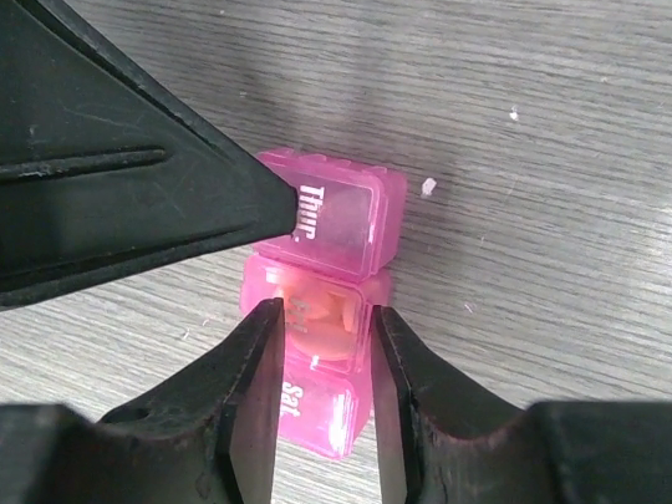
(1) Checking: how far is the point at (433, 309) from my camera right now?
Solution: I'd estimate 15.5 cm.
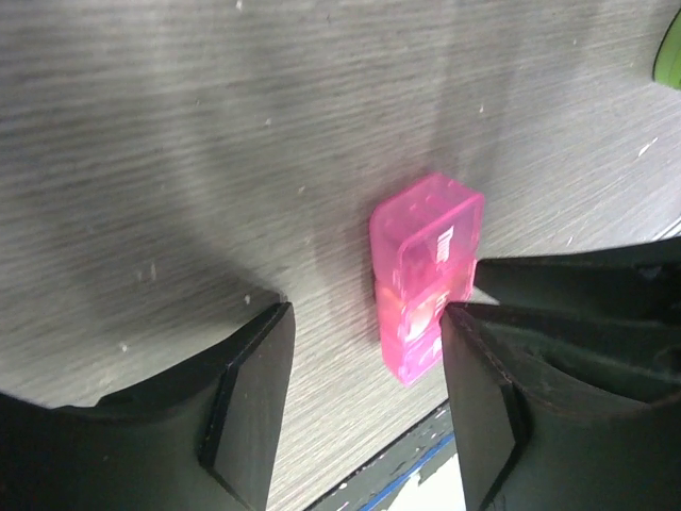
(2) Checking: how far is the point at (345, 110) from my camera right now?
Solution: I'd estimate 12.2 cm.
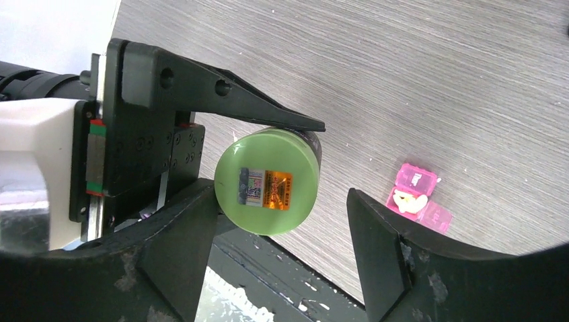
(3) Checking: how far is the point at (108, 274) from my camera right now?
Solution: I'd estimate 6.1 cm.
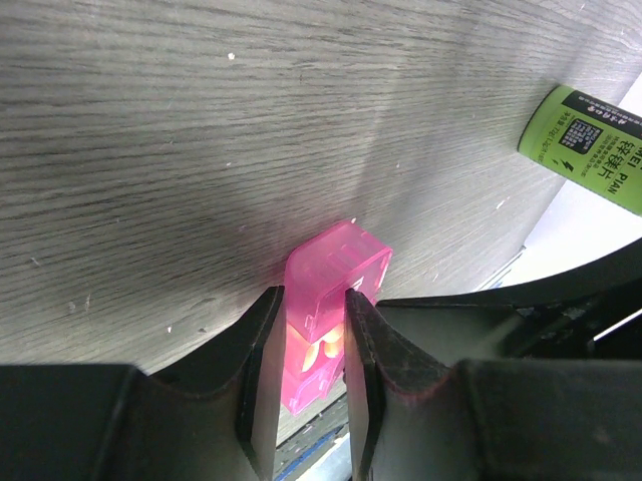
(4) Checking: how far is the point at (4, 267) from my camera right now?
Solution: I'd estimate 7.8 cm.
